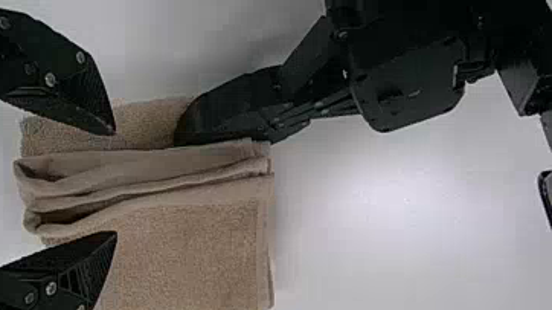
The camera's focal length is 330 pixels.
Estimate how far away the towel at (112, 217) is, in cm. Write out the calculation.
Actual size ≈ 17.4 cm
Edges: (25, 226), (268, 203)
Apparent size = sqrt((268 - 25)^2 + (226 - 203)^2) = 244 px
Distance = focal length * actual size / apparent size = 330 * 17.4 / 244 = 23.5 cm
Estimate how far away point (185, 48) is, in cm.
22.7
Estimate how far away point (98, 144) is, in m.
0.232
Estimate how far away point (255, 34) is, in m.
0.228
